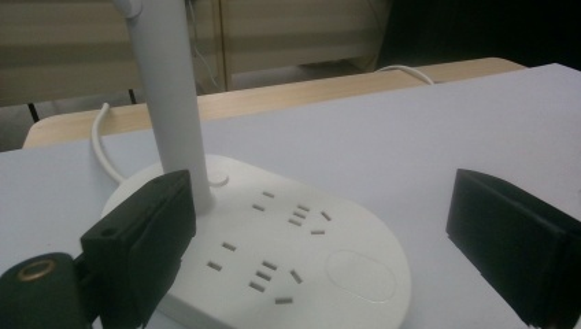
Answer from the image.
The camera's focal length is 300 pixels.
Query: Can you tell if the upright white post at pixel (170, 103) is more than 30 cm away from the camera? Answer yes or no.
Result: No.
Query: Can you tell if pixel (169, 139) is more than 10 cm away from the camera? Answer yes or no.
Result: Yes.
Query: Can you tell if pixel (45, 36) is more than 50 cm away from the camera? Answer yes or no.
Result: Yes.
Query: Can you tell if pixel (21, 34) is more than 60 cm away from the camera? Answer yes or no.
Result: Yes.
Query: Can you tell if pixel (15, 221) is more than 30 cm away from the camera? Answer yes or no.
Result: No.
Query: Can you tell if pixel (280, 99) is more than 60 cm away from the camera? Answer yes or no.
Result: No.
